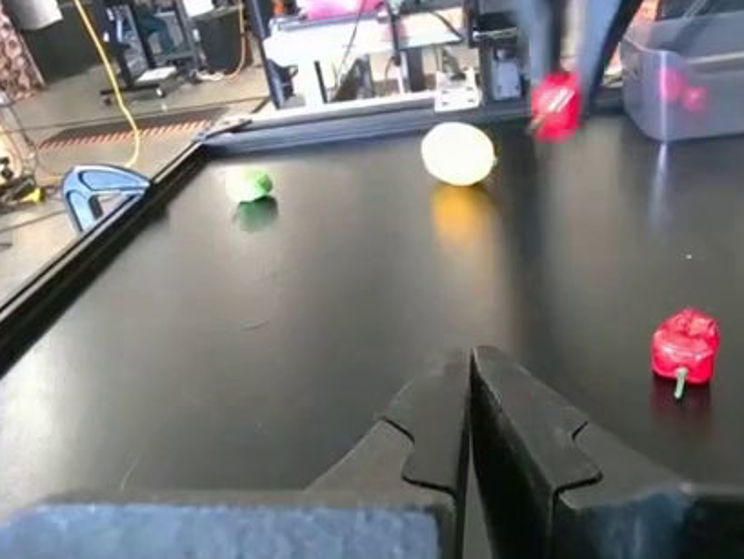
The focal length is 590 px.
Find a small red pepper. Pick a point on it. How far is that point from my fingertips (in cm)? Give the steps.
Where the fingertips would meet: at (473, 376), depth ≈ 11.0 cm
Small red pepper: at (688, 339), depth ≈ 26.4 cm
Forward = object depth - fingertip depth = 26.4 - 11.0 = 15.4 cm
Right of the fingertips ≈ 11.1 cm
Down from the fingertips ≈ 1.1 cm
Distance = sqrt(forward^2 + right^2 + down^2) = sqrt(15.4^2 + 11.1^2 + 1.1^2) = 19.0 cm
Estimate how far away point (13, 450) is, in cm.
29.8
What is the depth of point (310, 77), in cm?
169.0
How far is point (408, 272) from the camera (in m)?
0.397
